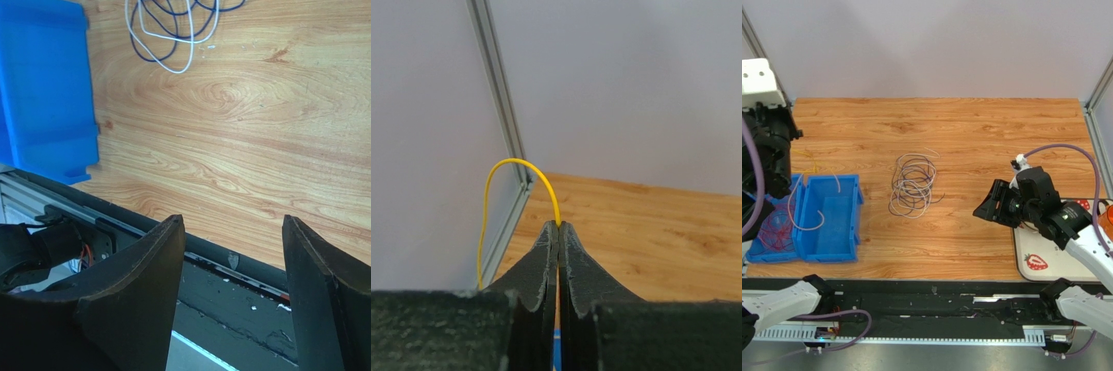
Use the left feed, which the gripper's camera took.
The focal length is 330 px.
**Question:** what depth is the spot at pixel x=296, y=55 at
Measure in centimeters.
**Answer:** 27 cm.

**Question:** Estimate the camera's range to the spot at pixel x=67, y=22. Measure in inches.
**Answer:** 17 in.

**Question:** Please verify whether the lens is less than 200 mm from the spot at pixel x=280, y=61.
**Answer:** No.

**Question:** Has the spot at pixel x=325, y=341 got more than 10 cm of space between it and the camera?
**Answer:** No.

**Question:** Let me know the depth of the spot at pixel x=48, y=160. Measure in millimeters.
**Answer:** 441 mm.

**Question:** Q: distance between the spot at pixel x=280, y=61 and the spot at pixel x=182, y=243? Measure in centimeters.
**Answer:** 20 cm.

